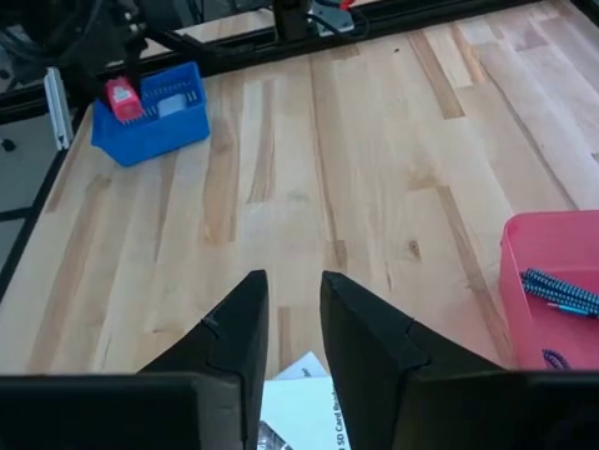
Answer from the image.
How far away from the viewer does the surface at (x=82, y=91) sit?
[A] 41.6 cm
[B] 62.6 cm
[B]
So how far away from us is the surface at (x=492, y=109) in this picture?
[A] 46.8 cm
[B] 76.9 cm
[A]
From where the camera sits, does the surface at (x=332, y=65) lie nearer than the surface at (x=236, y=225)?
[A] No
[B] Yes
[A]
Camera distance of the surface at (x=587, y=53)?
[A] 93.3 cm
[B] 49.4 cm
[B]
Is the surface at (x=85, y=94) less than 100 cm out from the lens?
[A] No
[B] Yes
[B]
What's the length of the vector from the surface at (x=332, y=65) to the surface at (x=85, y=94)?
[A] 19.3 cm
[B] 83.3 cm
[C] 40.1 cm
[C]
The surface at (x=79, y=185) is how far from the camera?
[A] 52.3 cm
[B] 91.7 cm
[A]
